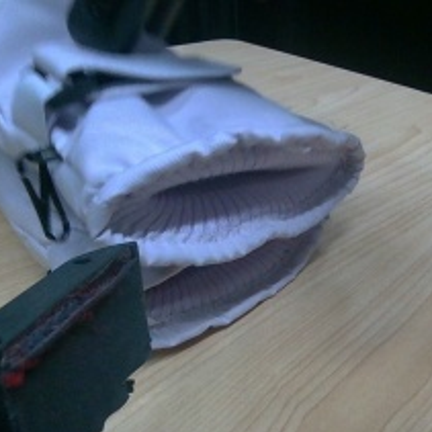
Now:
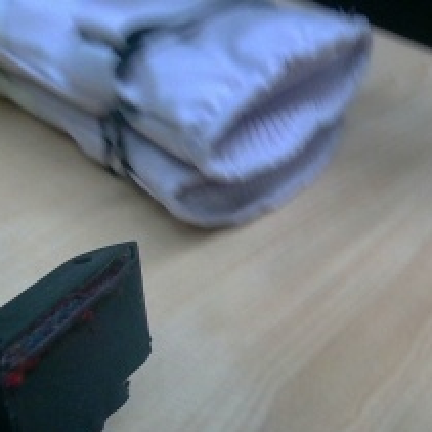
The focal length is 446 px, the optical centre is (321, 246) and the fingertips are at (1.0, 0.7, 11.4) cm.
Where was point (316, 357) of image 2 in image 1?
[340, 383]
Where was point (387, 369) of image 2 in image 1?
[409, 395]
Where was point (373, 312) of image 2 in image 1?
[396, 341]
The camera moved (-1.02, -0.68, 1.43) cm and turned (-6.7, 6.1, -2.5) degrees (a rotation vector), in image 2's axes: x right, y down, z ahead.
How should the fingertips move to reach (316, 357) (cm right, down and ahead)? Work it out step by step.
Same point in image 1: (340, 383)
Lens distortion: small
Corrected for the turn = (340, 383) rotated by (6.7, -6.1, 2.5) degrees = (288, 327)
Parallax in y = 327 − 357 = -30 px
Pixels from centre = 327 − 246 = 81 px
Depth = (focal length × move down − pixels from centre × move ahead) / parallax = (446 × (-0.68) − 81 × 1.43) / (-30) = (-303.28 − 115.83) / (-30) = -419.11 / (-30) = 14.0 cm
Right of the camera = (x − centre x) × depth / focal length = (316 − 321) × 14.0 / 446 = -0.2 cm
Down from the camera = (y − centre y) × depth / focal length = (357 − 246) × 14.0 / 446 = 3.5 cm
From the fingertips = (right, down, depth) − fingertips = (-0.2, 3.5, 14.0) − (1.0, 0.7, 11.4) = (-1.2, 2.8, 2.6) cm
Between the fingers? no
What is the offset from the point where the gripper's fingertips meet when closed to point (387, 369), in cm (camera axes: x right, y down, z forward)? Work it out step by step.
Same point in image 1: (409, 395)
Lens distortion: small
Corrected for the turn = (409, 395) rotated by (6.7, -6.1, 2.5) degrees = (353, 340)
Parallax in x = 353 − 387 = -34 px
Pixels from centre = 353 − 321 = 32 px
Depth = (focal length × move right − pixels from centre × move ahead) / parallax = (446 × (-1.02) − 32 × 1.43) / (-34) = (-454.92 − 45.76) / (-34) = -500.68 / (-34) = 14.7 cm
Right of the camera = (x − centre x) × depth / focal length = (387 − 321) × 14.7 / 446 = 2.2 cm
Down from the camera = (y − centre y) × depth / focal length = (369 − 246) × 14.7 / 446 = 4.1 cm
From the fingertips = (right, down, depth) − fingertips = (2.2, 4.1, 14.7) − (1.0, 0.7, 11.4) = (1.2, 3.4, 3.3) cm
Between the fingers? no
